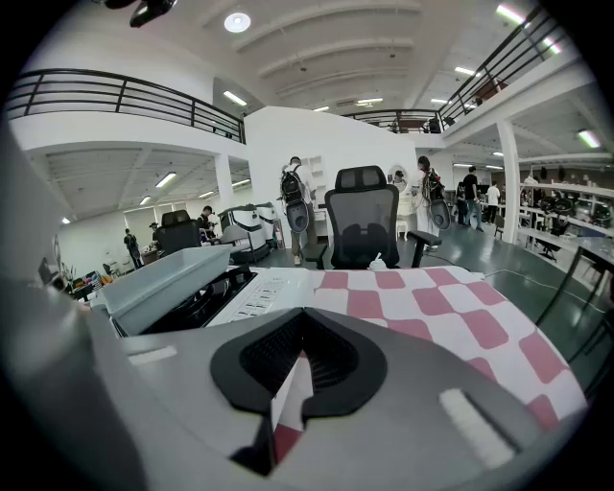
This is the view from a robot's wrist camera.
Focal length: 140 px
need distance the spot at column 198, row 305 to point column 402, row 193 Just about 11.3 feet.
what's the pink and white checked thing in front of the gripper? it looks like a checked tablecloth covering a table.
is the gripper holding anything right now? no, it doesn't look like the gripper is holding anything.
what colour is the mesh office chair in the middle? the mesh office chair is black.
